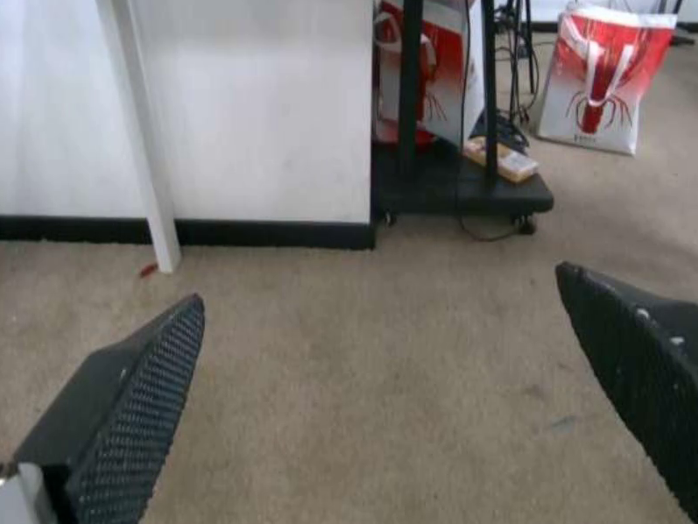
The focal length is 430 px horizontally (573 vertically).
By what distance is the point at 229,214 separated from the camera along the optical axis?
0.93 m

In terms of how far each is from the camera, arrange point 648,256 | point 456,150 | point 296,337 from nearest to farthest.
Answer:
1. point 296,337
2. point 648,256
3. point 456,150

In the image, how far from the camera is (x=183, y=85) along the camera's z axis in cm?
81.6

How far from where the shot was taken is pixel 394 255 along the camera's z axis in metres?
0.94

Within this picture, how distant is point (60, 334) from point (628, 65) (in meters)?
1.50

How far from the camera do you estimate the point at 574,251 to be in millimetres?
960

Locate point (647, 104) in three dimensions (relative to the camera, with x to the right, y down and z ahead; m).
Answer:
(1.184, -0.467, 1.695)

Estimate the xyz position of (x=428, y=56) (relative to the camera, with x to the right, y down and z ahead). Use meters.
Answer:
(0.185, -0.352, 0.979)

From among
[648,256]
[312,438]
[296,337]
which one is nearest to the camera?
[312,438]

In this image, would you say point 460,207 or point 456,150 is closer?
point 460,207

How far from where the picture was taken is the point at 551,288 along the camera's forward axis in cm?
86.7

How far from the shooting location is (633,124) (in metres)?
1.29

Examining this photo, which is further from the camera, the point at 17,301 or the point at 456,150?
the point at 456,150

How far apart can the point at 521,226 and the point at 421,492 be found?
0.62 metres

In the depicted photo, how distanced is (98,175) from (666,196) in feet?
4.61

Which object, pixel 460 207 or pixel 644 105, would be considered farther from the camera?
pixel 644 105

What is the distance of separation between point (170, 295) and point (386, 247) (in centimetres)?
46.0

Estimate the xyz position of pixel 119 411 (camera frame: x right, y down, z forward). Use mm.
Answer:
(-42, 21, 77)

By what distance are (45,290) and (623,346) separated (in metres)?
1.01

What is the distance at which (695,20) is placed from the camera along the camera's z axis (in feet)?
8.70

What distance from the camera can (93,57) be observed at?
799 mm

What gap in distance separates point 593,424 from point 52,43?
105.4 centimetres

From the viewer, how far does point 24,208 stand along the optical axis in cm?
93.4
